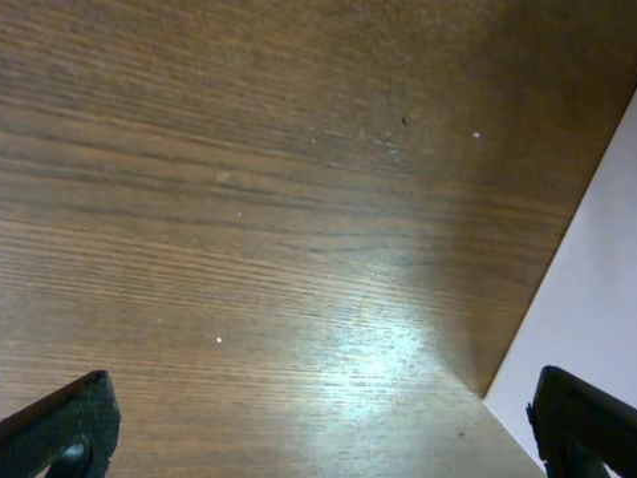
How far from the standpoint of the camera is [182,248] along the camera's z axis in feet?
0.517

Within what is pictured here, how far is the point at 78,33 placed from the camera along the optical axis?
127 millimetres

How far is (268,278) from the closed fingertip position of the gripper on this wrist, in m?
0.080

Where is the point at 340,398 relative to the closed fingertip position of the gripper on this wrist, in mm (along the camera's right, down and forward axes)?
(9, 41, 107)

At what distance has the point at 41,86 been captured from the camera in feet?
0.424

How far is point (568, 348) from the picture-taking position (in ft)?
0.614

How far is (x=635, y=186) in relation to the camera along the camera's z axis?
17.5 cm

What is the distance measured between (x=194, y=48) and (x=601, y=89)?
167 millimetres

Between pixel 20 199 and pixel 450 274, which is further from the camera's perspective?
pixel 450 274

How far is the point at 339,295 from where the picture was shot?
0.182m

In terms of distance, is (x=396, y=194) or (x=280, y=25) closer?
(x=280, y=25)

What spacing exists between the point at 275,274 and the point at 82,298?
6.9 cm

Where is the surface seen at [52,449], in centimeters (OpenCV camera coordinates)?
(-4.6, 3.6, 7.4)

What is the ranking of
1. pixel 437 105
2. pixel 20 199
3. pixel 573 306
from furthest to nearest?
pixel 573 306
pixel 437 105
pixel 20 199

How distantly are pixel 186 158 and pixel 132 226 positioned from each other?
30 millimetres

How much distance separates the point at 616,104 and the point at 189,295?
0.653 feet

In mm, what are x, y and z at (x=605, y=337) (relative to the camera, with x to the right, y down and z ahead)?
(118, 40, 172)

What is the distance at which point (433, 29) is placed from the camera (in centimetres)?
15.3

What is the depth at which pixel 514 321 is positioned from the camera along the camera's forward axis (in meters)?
0.215

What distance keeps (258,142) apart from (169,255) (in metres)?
0.052

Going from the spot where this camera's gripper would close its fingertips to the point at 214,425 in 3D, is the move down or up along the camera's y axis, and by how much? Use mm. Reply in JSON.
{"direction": "down", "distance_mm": 48}

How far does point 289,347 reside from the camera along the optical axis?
0.185 meters

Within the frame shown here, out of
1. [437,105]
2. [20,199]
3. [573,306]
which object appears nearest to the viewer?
[20,199]

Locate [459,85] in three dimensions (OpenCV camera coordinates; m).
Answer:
(0.054, -0.059, 0.163)

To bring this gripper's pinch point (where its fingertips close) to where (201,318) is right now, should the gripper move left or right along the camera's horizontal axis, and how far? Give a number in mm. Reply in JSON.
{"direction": "left", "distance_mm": 47}

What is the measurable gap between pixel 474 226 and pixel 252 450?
144 mm
